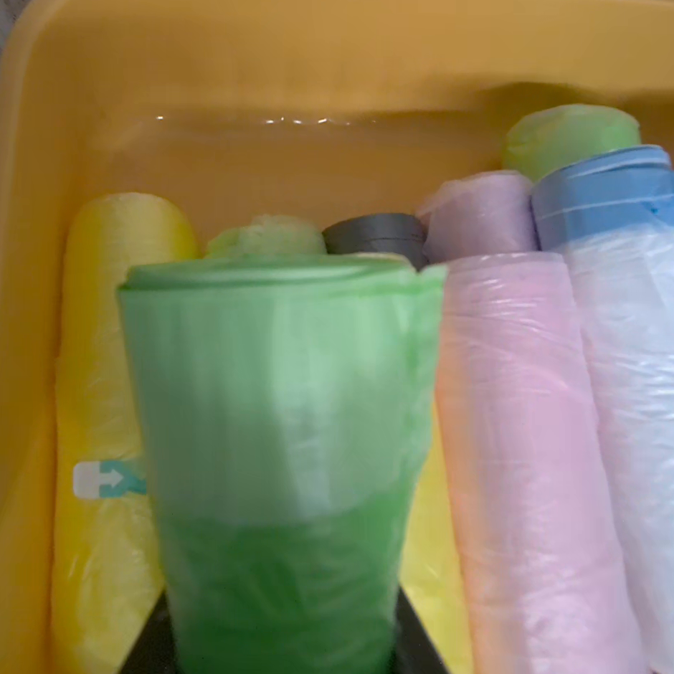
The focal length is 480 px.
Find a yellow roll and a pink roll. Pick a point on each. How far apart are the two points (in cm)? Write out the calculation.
Yellow roll: at (127, 231), depth ≈ 16.2 cm
Pink roll: at (562, 670), depth ≈ 11.4 cm
Offset in the image plane ≈ 15.8 cm
Depth offset = 16.2 - 11.4 = 4.8 cm
Total distance = √(offset in the image plane² + depth offset²) = √(15.8² + 4.8²) = 16.5 cm
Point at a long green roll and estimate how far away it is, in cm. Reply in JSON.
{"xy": [280, 350], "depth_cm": 5.4}
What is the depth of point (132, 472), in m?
0.143
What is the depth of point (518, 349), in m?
0.127
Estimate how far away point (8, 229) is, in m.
0.137
